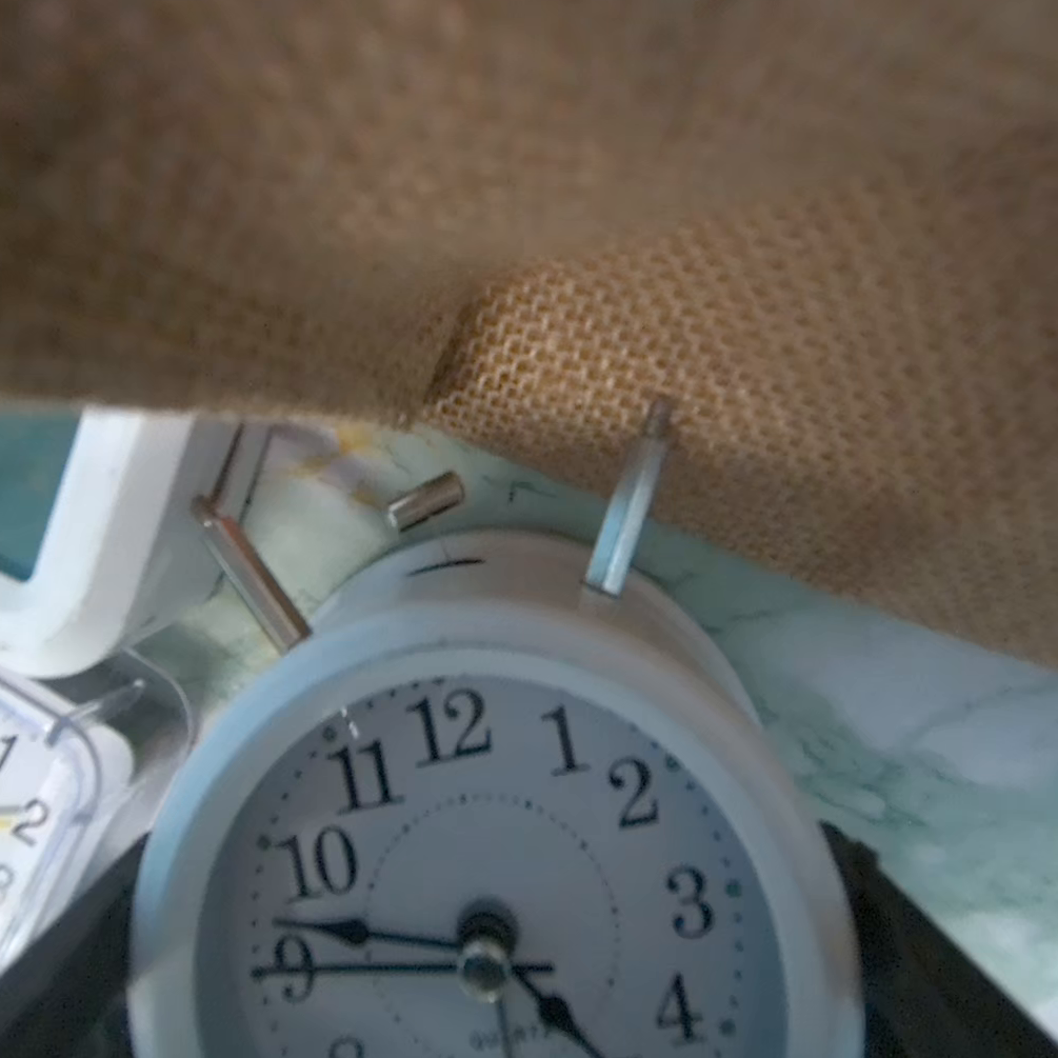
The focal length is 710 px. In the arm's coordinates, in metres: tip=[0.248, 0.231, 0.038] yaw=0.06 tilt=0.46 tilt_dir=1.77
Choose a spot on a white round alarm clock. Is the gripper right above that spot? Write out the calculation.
White round alarm clock: pixel (462, 941)
Where the gripper would land: (461, 871)
Offset right in the picture ≈ 0.001 m
Offset up in the picture ≈ 0.002 m
Picture right, in the arm's axes = (cos(yaw), sin(yaw)) = (cos(0.06), sin(0.06)) = (0.998, 0.060)
Picture up, in the arm's axes = (-sin(yaw), cos(yaw)) = (-0.060, 0.998)
Move = offset right × picture right + offset up × picture up = 0.001 × (0.998, 0.060) + 0.002 × (-0.060, 0.998) = (0.001, 0.002) m
Target = tip + move = (0.248, 0.231) + (0.001, 0.002) = (0.249, 0.233) m
Distance to move = √(0.001² + 0.002²) = 0.002 m
Lined up (within 0.02 m)? 0.002 < 0.02, so yes
